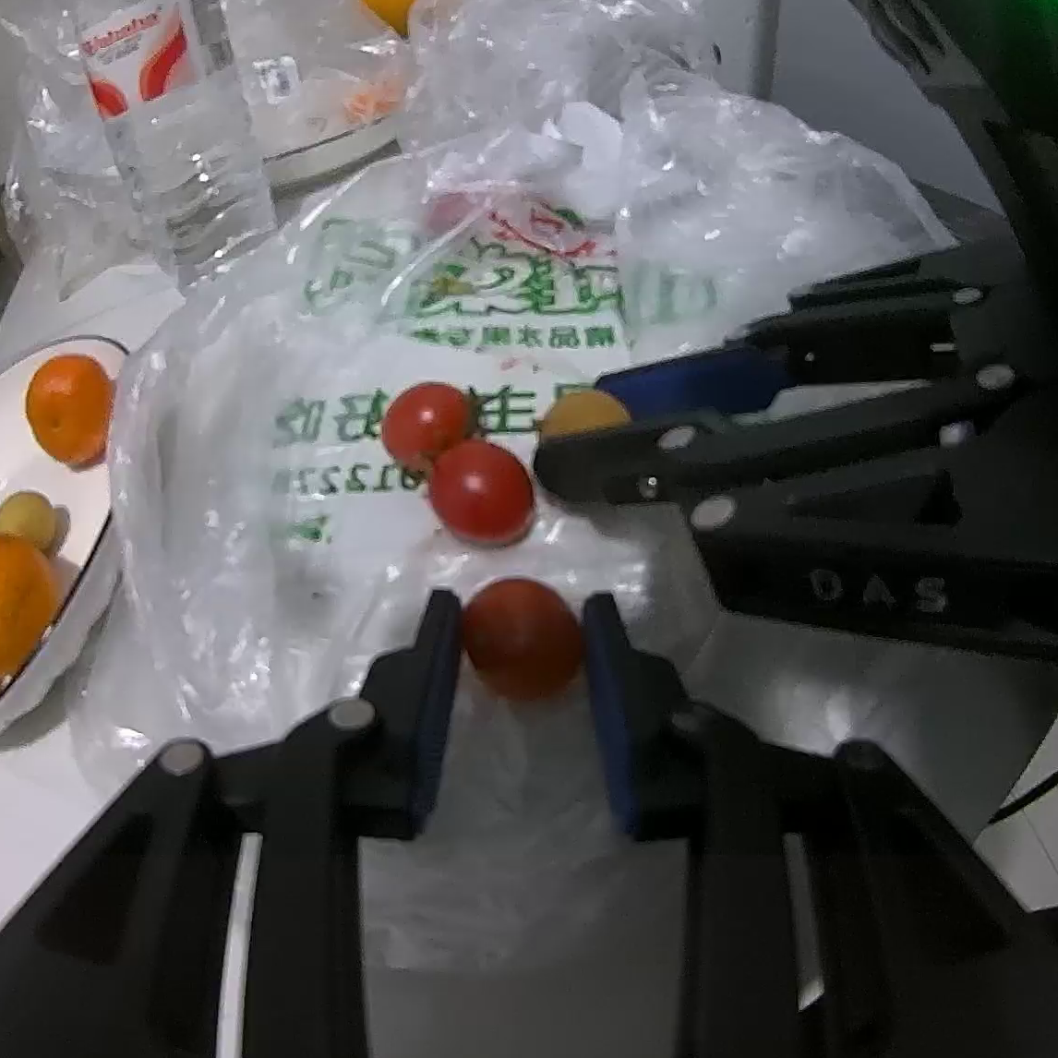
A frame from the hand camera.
If objects are stored in an array ordered by image column, with index 0 at the left, which gets index 0: the orange seen at (x=67, y=403) or the red tomato seen at (x=519, y=632)?
=> the orange
In image coordinates where y increases downward, which object has the smaller y value: the red tomato seen at (x=519, y=632) or the orange seen at (x=67, y=403)?
=> the orange
If the image were rotated 180 degrees in its own plane, which side of the orange seen at (x=67, y=403) would the red tomato seen at (x=519, y=632) be on, left or right?
=> left
